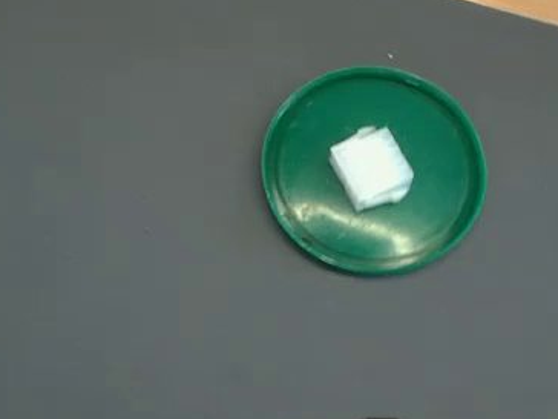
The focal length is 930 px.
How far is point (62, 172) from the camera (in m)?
0.366
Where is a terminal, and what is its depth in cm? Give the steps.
Position in the image: (368, 166)
Edges: (354, 136), (390, 201)
Size in the image = √((390 - 354)² + (201 - 136)²) = 74 px
True size ≈ 3.0 cm
Depth = focal length · true size / size in the image = 930 · 3.0 / 74 = 37.7 cm
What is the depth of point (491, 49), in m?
0.391
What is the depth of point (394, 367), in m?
0.346
